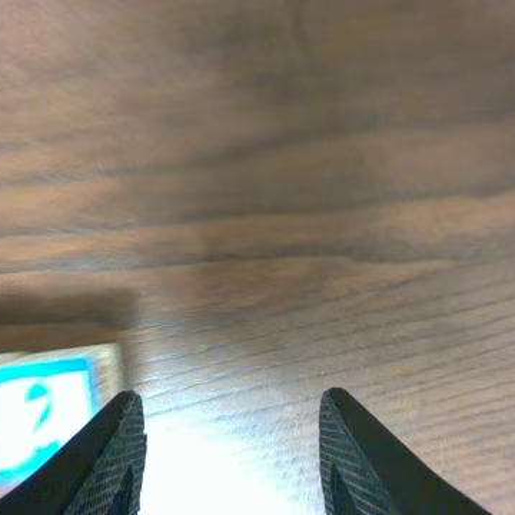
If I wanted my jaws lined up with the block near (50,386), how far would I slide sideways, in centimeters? 4.7 cm to the left
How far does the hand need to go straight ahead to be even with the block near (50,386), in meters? About 0.026 m
